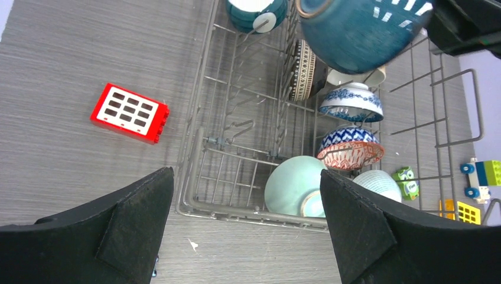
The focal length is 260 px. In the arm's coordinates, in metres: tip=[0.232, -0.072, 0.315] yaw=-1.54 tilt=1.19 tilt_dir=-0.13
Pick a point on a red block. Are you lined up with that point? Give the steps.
Red block: at (130, 113)
Going straight down, the gripper lands at: (180, 202)
Error right in the picture ≈ -0.089 m
Error up in the picture ≈ 0.130 m
Picture right, in the arm's axes = (cos(yaw), sin(yaw)) = (cos(-1.54), sin(-1.54)) = (0.031, -1.000)
Picture up, in the arm's axes = (-sin(yaw), cos(yaw)) = (1.000, 0.031)
Move = error right * picture right + error up * picture up = -0.089 * (0.031, -1.000) + 0.130 * (1.000, 0.031) = (0.127, 0.093) m
Goal = tip + move = (0.232, -0.072) + (0.127, 0.093) = (0.359, 0.021) m
Length of the move = sqrt(0.127^2 + 0.093^2) = 0.157 m
Lined up (within 0.02 m)? 0.157 >= 0.02, so no
